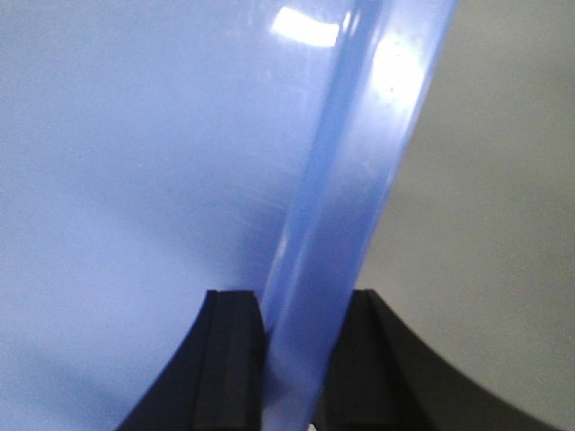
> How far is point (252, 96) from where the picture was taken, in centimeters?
13.6 cm
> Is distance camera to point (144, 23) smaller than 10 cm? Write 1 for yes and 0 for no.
0
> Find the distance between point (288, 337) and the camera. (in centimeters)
9.2 cm
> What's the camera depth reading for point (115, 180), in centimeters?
14.5 cm
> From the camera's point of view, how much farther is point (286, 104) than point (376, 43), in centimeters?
4.3 cm
